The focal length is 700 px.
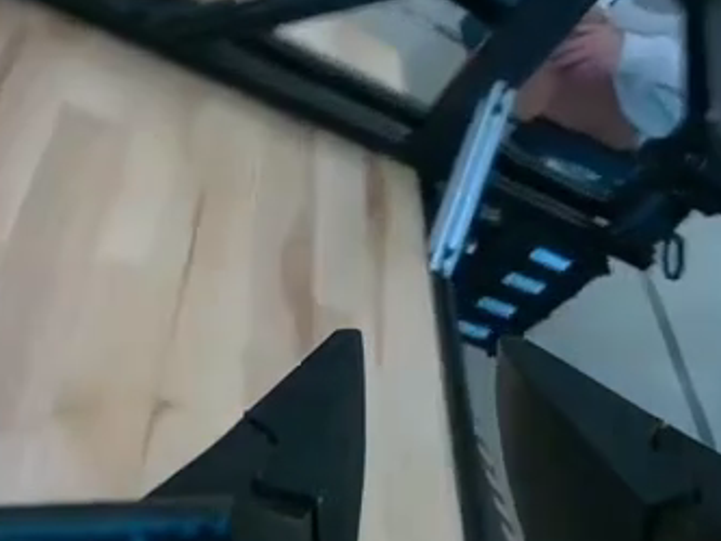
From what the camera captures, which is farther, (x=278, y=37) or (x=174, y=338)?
(x=278, y=37)

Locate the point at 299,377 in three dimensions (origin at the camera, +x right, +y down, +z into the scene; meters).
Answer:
(-0.008, 0.013, 0.089)

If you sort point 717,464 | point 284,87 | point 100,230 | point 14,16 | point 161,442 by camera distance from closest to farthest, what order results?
point 717,464 < point 161,442 < point 100,230 < point 14,16 < point 284,87

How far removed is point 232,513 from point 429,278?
0.493 metres

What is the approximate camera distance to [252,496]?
6.1 centimetres

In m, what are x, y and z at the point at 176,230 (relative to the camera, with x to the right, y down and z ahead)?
(-0.110, -0.024, 0.424)

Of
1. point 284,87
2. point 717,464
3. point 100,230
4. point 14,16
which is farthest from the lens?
point 284,87

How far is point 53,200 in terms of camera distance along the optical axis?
391 mm

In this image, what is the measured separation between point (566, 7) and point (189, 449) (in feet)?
1.365

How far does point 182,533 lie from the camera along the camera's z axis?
0.036 meters

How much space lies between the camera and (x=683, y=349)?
7.495 ft

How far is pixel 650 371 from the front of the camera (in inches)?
83.66

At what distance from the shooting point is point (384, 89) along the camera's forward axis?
618 mm

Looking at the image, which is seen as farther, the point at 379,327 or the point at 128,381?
the point at 379,327

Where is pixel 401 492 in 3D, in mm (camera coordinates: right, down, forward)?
(23, 125, 399)

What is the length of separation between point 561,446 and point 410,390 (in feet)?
1.222

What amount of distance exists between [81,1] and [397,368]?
0.331 metres

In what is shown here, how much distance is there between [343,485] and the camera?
7.7 cm

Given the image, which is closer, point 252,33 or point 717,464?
point 717,464

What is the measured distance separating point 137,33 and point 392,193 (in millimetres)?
225

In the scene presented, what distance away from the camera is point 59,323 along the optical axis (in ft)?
1.149

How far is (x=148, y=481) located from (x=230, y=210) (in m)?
0.188

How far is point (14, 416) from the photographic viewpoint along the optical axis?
314 mm
